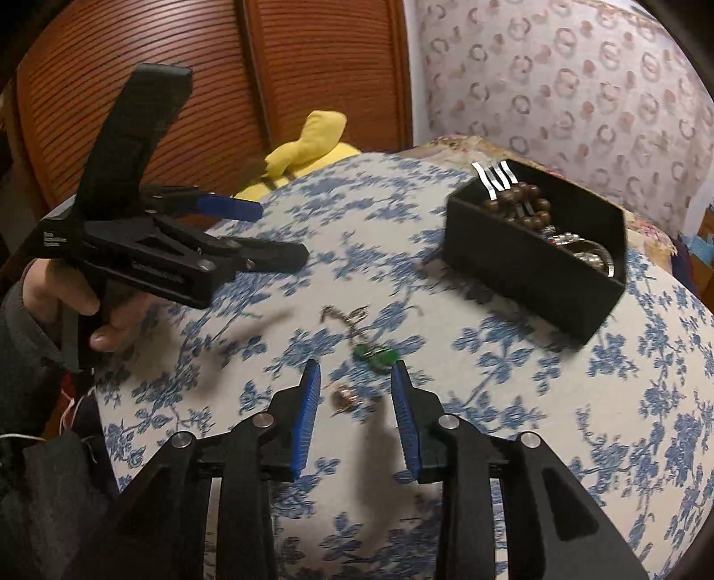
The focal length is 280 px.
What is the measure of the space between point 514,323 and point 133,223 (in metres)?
0.23

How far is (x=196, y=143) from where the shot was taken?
0.60 meters

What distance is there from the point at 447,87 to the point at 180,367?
2.34 m

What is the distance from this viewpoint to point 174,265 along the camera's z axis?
9.2 cm

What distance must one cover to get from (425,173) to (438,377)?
281 millimetres

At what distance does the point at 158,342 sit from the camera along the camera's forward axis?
7.23 inches

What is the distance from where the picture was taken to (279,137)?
746 mm

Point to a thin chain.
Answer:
(346, 317)

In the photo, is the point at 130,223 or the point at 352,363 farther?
the point at 352,363

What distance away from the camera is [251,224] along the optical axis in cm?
28.6

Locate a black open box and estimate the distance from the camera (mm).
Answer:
(536,263), 138 mm

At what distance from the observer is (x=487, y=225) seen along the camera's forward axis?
0.15m

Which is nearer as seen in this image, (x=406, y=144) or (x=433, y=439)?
(x=433, y=439)

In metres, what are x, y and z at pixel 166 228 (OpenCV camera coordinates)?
(-0.091, -0.035, 0.107)

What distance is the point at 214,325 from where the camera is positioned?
189 mm

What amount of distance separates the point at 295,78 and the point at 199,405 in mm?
944

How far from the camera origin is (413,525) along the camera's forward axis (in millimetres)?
92

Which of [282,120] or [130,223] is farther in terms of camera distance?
[282,120]

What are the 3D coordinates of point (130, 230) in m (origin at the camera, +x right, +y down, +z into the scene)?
(-0.102, -0.032, 0.090)

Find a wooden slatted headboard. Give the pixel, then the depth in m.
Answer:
(201,89), 0.508 m
